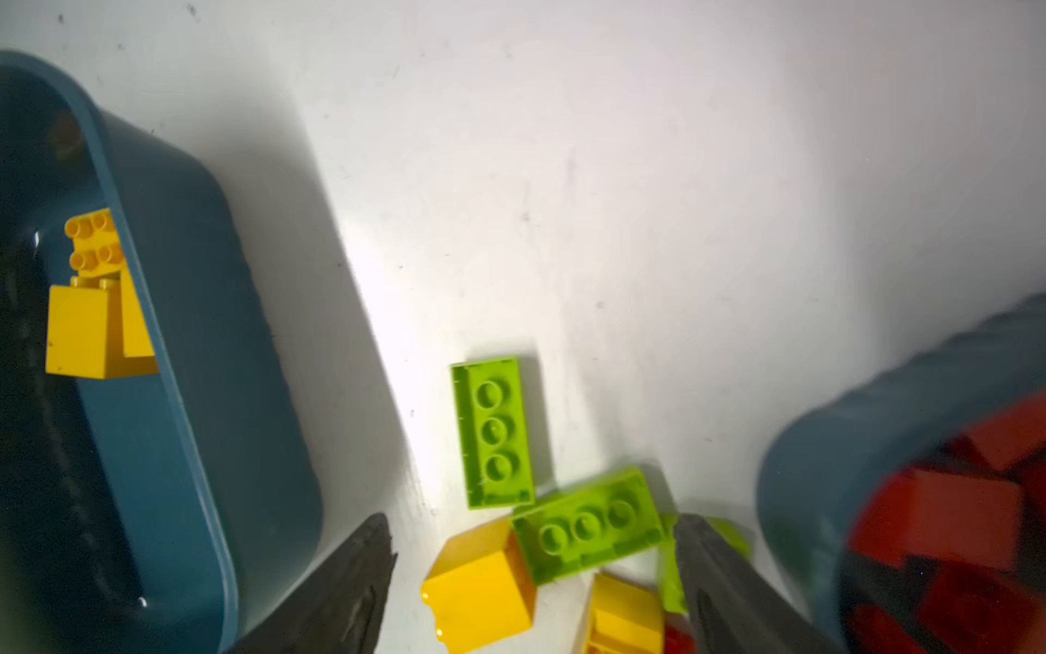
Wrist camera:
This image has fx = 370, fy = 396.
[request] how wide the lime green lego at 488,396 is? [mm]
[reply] Approx. 31 millimeters
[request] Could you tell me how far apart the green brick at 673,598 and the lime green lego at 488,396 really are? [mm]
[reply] Approx. 112 millimeters
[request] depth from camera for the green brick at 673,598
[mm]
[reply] Approx. 75 millimeters
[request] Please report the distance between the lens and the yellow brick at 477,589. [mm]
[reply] Approx. 152 millimeters
